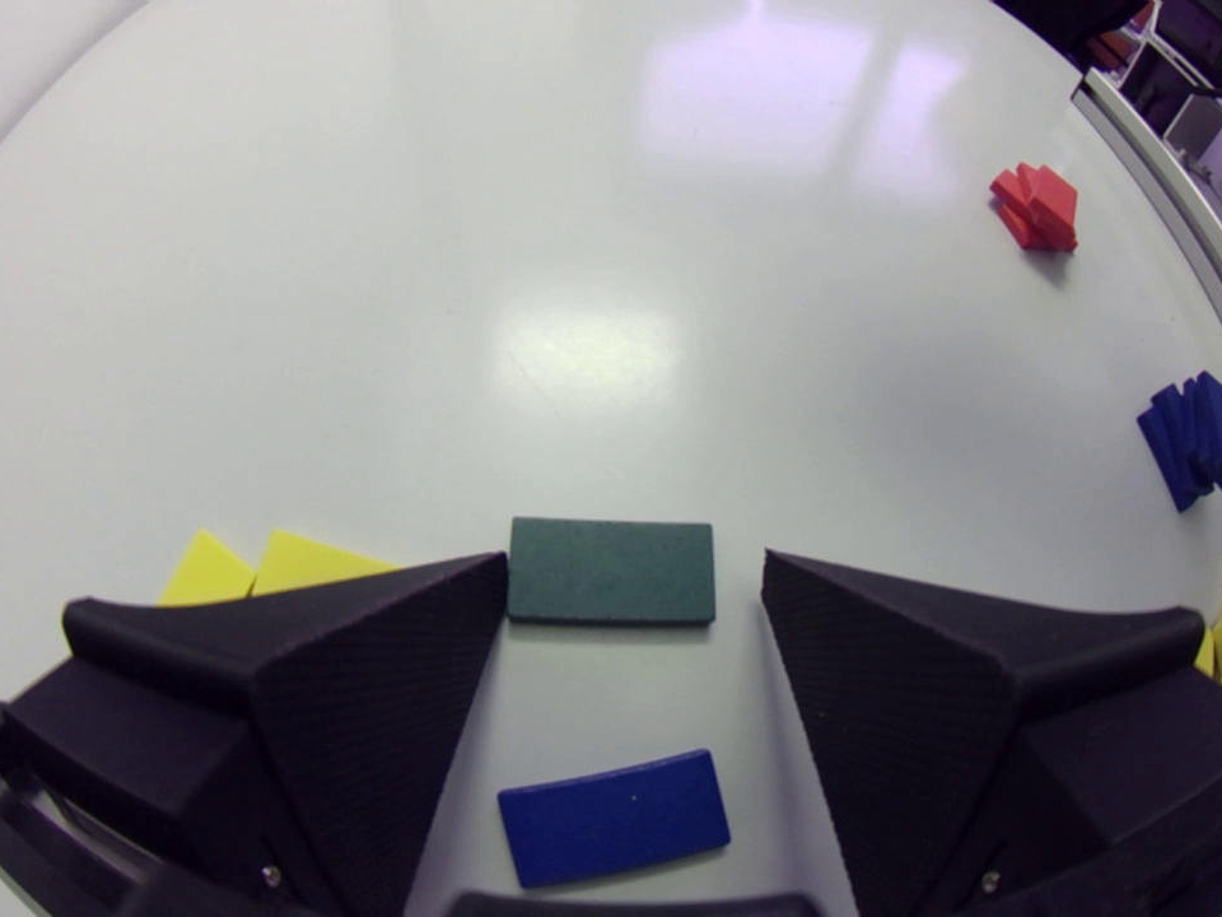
the dark green brick located at [611, 587] longest visible dimension	0.042 metres
the dark green brick located at [611, 587] ↔ the blue brick located at [611, 817] distance	0.047 metres
the dark green brick located at [611, 587] est. width	0.022 metres
